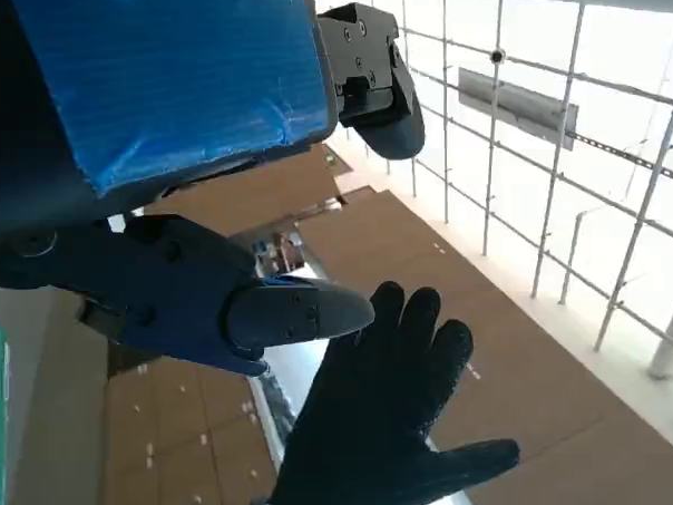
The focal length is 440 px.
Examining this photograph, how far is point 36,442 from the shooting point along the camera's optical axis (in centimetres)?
184.4

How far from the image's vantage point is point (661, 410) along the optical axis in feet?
8.13

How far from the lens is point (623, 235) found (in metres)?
2.77

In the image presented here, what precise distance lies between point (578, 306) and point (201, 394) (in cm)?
265.5

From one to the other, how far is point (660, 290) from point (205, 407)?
2842mm

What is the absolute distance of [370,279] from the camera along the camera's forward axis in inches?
122.44

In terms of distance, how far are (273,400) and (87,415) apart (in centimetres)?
101.2

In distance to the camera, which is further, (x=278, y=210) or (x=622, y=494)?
(x=278, y=210)

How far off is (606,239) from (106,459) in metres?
3.30

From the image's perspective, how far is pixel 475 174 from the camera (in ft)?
12.33

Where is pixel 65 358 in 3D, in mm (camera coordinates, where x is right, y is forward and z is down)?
(-1484, 2367, 579)

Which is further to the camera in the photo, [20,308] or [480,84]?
[480,84]

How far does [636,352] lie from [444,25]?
2.77m

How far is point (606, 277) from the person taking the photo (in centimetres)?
295.2

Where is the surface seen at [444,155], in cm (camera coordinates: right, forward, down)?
(100.1, 407.2, -90.2)

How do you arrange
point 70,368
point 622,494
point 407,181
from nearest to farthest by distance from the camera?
point 622,494 → point 70,368 → point 407,181

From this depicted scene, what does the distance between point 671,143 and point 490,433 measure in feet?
6.01

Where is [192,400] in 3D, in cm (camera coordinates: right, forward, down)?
(-84.4, 254.0, 86.8)

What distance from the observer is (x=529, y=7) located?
275.7 centimetres

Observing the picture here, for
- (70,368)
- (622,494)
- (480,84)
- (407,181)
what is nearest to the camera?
(622,494)

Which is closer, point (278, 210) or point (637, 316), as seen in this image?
point (637, 316)

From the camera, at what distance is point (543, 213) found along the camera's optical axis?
10.509 ft

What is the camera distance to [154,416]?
2.48 meters
